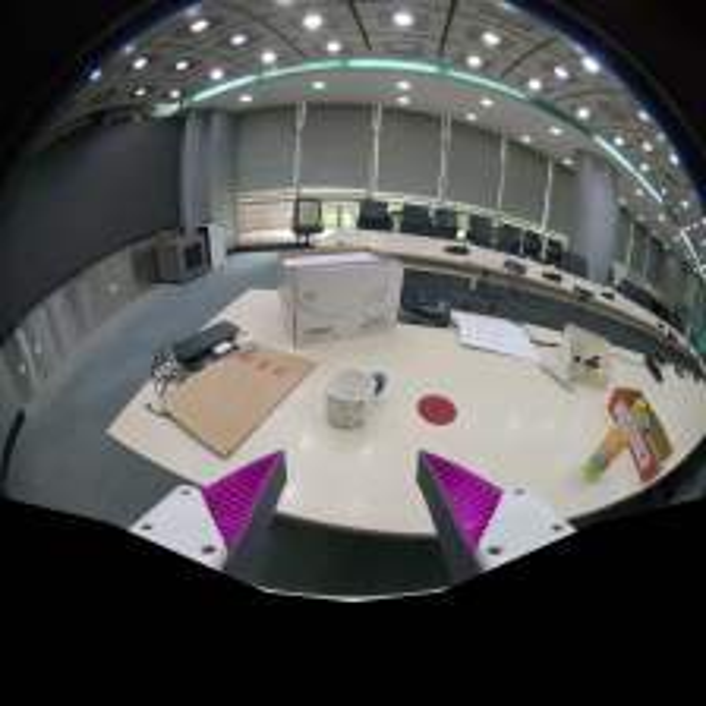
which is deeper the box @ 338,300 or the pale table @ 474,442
The box is further away.

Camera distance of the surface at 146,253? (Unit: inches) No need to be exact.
The surface at 146,253 sits about 118in away.

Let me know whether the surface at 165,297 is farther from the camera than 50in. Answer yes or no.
Yes.

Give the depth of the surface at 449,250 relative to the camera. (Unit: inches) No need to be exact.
79in or so.

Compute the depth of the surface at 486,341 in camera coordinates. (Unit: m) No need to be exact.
That's 0.83m.

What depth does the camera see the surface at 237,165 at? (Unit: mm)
Looks like 4067mm.

